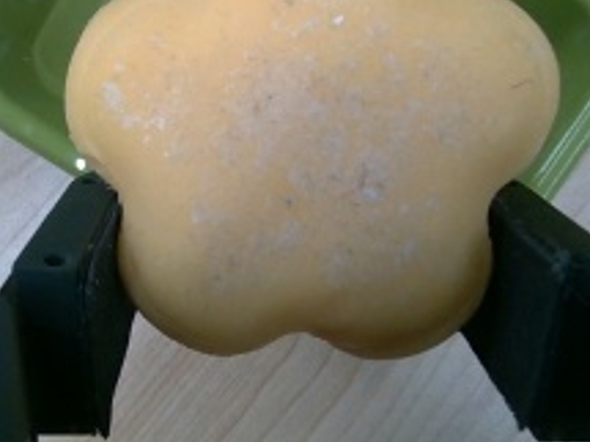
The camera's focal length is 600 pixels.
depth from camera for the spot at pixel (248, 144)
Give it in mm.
76 millimeters.
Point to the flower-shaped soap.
(308, 119)
